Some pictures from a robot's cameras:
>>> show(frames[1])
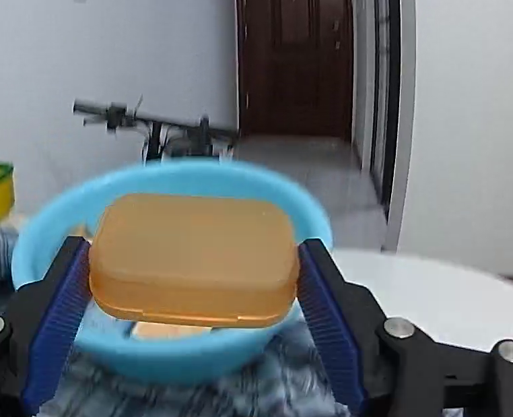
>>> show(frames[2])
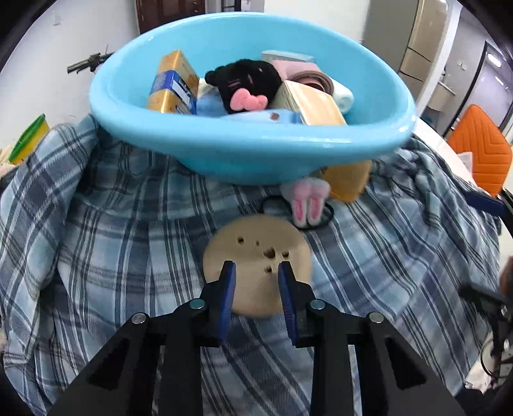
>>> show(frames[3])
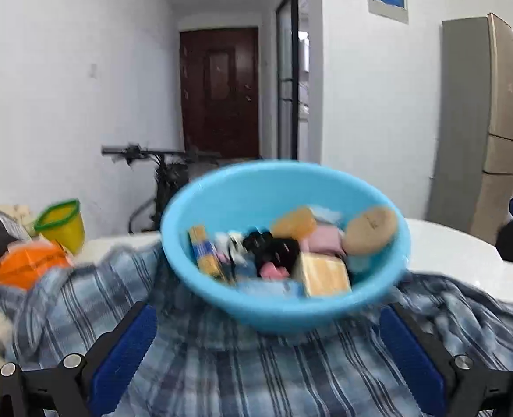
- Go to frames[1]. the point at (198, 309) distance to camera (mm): 109
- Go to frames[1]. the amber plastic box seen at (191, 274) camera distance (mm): 106
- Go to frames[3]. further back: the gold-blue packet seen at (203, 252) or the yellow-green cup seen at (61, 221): yellow-green cup
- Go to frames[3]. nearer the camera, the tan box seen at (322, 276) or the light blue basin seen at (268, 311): light blue basin
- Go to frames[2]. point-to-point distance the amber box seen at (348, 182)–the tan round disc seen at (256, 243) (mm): 109
